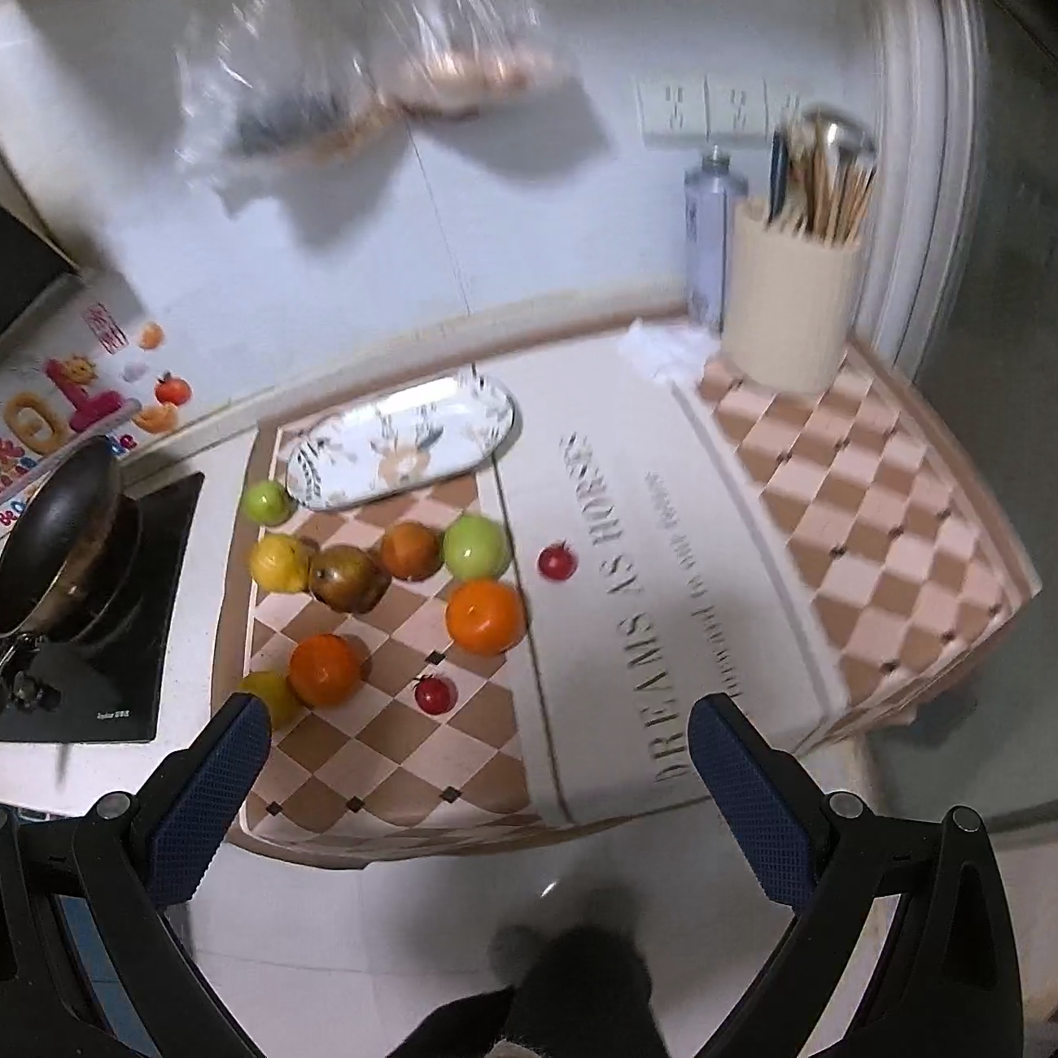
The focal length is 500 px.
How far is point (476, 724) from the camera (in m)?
0.391
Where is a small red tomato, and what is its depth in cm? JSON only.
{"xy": [557, 563], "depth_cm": 43.0}
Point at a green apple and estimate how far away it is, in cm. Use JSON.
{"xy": [475, 548], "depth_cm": 43.1}
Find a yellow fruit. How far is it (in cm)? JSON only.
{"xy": [281, 560], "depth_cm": 46.9}
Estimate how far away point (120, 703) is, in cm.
48.0
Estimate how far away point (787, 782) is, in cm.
7.0
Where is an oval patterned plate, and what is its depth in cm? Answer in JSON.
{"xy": [421, 435], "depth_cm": 57.2}
